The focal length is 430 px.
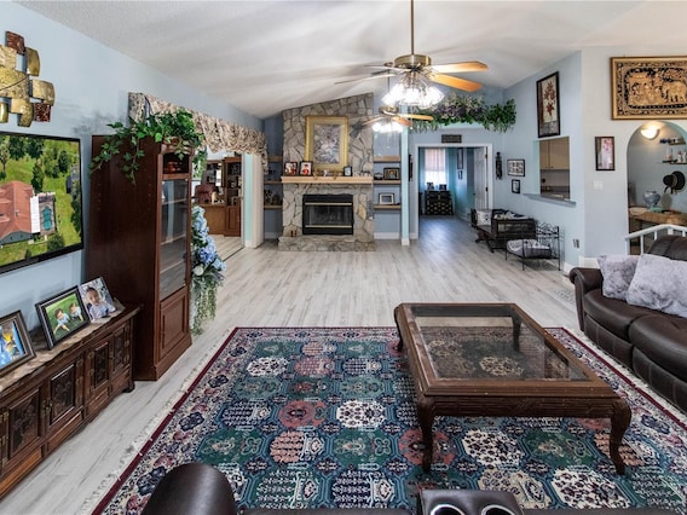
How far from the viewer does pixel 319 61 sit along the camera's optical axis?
17.8 ft

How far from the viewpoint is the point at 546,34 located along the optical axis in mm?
5396

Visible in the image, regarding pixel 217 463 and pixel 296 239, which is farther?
pixel 296 239

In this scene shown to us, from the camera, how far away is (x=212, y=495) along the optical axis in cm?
113

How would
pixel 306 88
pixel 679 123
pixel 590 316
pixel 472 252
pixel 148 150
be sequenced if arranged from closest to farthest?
pixel 148 150 → pixel 590 316 → pixel 679 123 → pixel 306 88 → pixel 472 252

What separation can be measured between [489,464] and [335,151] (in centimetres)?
777

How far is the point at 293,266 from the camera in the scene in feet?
23.4

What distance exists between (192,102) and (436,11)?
9.72 feet

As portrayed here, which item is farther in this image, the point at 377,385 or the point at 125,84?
the point at 125,84

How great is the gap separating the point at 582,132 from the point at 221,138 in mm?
4962

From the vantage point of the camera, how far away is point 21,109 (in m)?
2.45

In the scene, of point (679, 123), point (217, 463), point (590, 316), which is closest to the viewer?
point (217, 463)

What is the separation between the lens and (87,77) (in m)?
3.13

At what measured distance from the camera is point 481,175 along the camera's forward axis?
10590mm

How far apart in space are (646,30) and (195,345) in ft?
20.1

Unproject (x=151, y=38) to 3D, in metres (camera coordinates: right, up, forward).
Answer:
(-1.49, 1.71, 3.41)

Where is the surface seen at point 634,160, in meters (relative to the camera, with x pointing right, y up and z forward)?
(5.19, 1.74, 7.63)

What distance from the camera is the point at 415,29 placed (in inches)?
202

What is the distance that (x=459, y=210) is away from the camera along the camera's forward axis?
14838mm

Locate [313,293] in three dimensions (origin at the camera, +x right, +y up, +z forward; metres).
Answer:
(-0.37, -0.45, 5.43)

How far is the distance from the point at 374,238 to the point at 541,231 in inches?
131

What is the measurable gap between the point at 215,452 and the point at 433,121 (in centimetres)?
799
